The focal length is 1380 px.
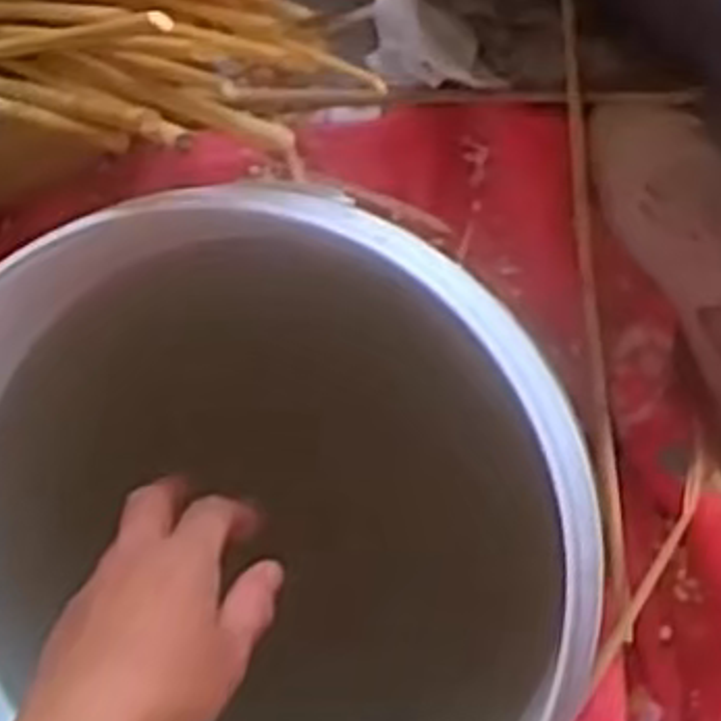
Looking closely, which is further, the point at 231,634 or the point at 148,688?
the point at 231,634

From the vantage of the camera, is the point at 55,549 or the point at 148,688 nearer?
the point at 148,688

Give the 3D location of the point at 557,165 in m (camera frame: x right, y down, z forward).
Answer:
(0.117, -0.116, 0.807)

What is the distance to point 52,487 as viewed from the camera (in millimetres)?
725

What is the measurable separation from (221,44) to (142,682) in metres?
0.226

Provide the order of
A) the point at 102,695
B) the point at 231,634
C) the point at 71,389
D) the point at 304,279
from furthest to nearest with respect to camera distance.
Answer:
1. the point at 304,279
2. the point at 71,389
3. the point at 231,634
4. the point at 102,695

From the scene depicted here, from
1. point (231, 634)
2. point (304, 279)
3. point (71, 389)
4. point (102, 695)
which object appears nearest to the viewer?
point (102, 695)

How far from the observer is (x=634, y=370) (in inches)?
31.19

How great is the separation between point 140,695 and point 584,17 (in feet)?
1.600

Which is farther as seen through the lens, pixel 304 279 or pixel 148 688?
pixel 304 279

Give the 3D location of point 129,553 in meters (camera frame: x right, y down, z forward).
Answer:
(-0.090, 0.076, 0.552)

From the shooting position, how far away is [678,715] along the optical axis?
79.6cm

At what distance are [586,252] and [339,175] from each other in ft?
0.526

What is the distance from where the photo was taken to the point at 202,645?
1.715 feet

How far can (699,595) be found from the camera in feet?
2.578

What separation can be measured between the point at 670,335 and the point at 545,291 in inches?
3.09

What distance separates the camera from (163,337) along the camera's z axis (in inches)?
29.28

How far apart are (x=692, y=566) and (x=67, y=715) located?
0.421m

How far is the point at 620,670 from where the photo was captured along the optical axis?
79.9 centimetres

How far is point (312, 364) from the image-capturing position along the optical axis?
0.807m

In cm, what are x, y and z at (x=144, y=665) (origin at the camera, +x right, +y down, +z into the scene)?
(-7.5, 10.7, 49.5)

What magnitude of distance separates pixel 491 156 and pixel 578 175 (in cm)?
5.7

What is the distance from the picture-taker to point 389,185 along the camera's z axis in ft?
2.766
